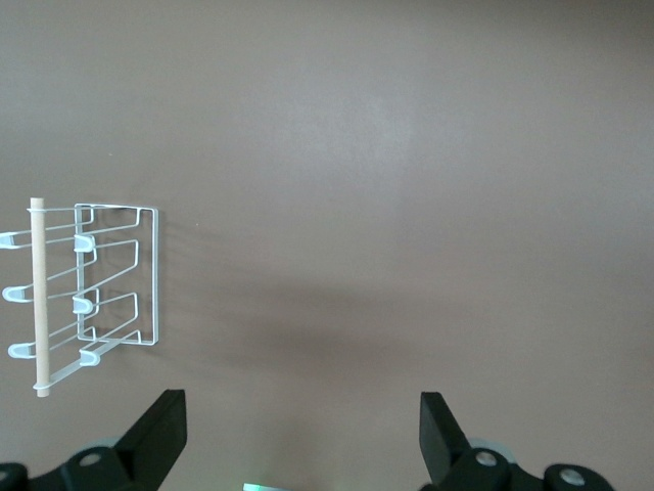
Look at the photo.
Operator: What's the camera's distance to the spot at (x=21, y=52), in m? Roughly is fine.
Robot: 0.60 m
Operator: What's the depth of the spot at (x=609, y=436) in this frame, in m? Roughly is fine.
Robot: 0.64 m
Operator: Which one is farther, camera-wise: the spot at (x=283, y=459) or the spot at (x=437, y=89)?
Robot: The spot at (x=283, y=459)
